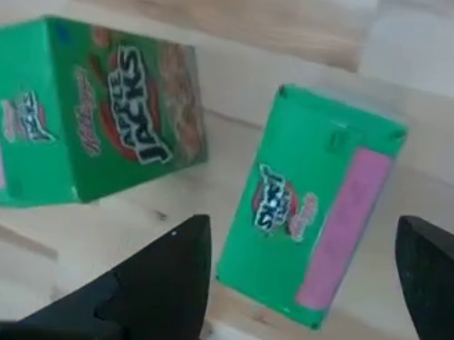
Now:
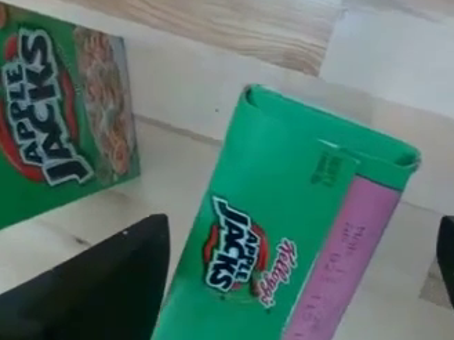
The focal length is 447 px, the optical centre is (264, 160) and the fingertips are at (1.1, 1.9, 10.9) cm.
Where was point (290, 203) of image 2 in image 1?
[312, 168]
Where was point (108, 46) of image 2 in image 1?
[181, 54]
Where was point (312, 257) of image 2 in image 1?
[328, 206]
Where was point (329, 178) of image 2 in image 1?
[338, 149]
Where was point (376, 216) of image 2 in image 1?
[375, 176]
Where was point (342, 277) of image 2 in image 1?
[352, 220]
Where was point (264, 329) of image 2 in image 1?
[296, 257]
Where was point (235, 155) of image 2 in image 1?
[273, 134]
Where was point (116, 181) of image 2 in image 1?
[189, 163]
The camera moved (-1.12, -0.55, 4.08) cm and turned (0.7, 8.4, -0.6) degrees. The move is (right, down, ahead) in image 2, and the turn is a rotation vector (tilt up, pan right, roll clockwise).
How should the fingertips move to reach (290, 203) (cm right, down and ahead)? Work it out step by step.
Match in image 1: (312, 168)
Lens distortion: small
With the camera's turn undone = (312, 168) rotated by (-0.7, -8.4, 0.6) degrees = (246, 174)
Parallax in x = 246 - 290 = -44 px
Pixels from centre = 246 - 264 = -18 px
Depth = (focal length · move right - pixels from centre · move ahead) / parallax = (447 · (-1.12) - (-18) · 4.08) / (-44) = (-500.64 - (-73.44)) / (-44) = -427.2 / (-44) = 9.7 cm
Right of the camera = (x - centre x) · depth / focal length = (290 - 264) · 9.7 / 447 = 0.6 cm
Down from the camera = (y - centre y) · depth / focal length = (203 - 160) · 9.7 / 447 = 0.9 cm
Offset = (right, down, depth) - fingertips = (0.6, 0.9, 9.7) - (1.1, 1.9, 10.9) = (-0.5, -1.0, -1.2) cm
Between the fingers? maybe
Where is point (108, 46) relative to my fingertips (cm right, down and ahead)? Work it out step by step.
Match in image 1: (181, 54)
Lens distortion: small
With the camera's turn undone = (181, 54) rotated by (-0.7, -8.4, 0.6) degrees = (112, 54)
Parallax in y = 54 - 46 = 8 px, too small to triangulate
Depth by eye ≈ 21.7 cm
Right of the camera = (x - centre x) · depth / focal length = (108 - 264) · 21.7 / 447 = -7.6 cm
Down from the camera = (y - centre y) · depth / focal length = (46 - 160) · 21.7 / 447 = -5.5 cm
Offset = (right, down, depth) - fingertips = (-7.6, -5.5, 21.7) - (1.1, 1.9, 10.9) = (-8.7, -7.4, 10.8) cm
Between the fingers? no
